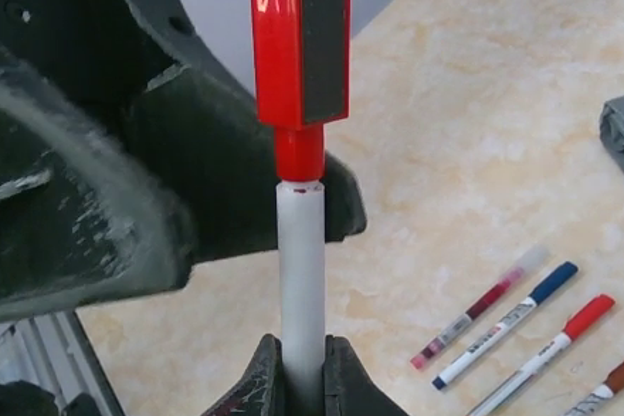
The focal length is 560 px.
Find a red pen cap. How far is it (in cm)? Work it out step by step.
Position in the image: (600, 303)
Endpoints: (566, 335), (609, 297)
Size in pixels = √((609 - 566)² + (335 - 297)²) = 57 px
True size ≈ 4.0 cm
Depth = focal length × true size / size in pixels = 560 × 4.0 / 57 = 39.3 cm
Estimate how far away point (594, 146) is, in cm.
48.1
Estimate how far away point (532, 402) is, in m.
0.39
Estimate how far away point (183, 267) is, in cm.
8.4
